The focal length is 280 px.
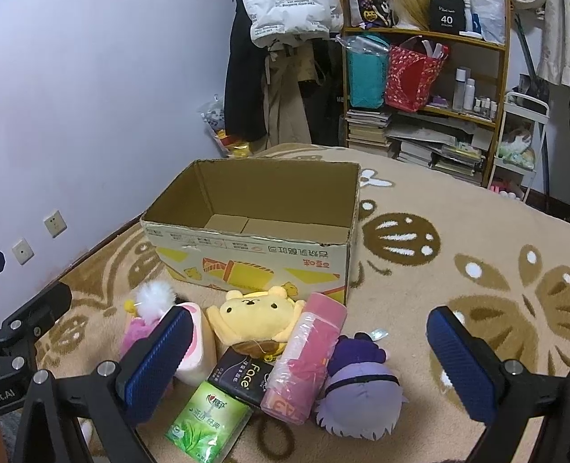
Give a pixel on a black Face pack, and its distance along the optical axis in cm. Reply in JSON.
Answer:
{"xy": [244, 375], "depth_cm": 23.7}

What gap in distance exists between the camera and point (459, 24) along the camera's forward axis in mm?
657

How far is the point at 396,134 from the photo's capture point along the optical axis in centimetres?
108.2

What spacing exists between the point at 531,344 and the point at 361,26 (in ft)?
3.859

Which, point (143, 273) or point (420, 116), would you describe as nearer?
point (143, 273)

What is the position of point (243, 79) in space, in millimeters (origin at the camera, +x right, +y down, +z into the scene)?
(-190, -644, 1048)

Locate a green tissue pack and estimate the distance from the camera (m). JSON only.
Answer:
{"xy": [208, 422], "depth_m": 0.194}

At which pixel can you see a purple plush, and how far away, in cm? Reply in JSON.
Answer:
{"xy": [359, 393], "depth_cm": 19.1}

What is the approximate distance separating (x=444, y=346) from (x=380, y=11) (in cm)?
123.8

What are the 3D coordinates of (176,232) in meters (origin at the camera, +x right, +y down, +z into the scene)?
(-0.118, 0.001, 0.284)

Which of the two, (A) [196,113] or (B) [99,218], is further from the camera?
(A) [196,113]

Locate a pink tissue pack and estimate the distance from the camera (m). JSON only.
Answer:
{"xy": [307, 357], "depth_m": 0.239}

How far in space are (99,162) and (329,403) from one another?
120.0 cm

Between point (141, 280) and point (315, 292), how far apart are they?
10.92 inches

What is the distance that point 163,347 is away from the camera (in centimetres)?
8.2

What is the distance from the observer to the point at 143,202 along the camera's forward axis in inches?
47.12

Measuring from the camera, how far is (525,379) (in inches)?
1.83

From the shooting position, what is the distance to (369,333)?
10.84 inches

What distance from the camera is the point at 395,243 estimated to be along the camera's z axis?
0.369m

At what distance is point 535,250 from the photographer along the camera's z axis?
1.006 feet

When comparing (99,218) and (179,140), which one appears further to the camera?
(179,140)

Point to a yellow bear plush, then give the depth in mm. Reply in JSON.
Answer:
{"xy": [258, 319], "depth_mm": 265}

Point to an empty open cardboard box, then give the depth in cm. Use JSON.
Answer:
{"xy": [258, 254], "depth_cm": 27.0}
